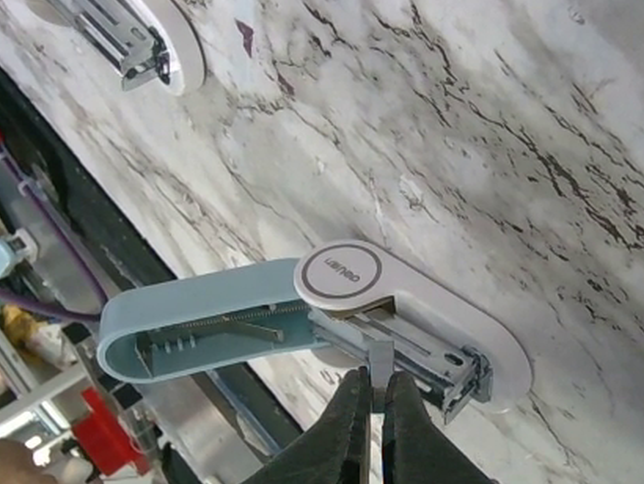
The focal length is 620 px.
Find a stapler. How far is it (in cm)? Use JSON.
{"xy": [349, 297], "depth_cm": 15.7}
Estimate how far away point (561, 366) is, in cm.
14.1
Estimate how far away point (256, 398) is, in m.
0.372
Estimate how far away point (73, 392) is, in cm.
208.0
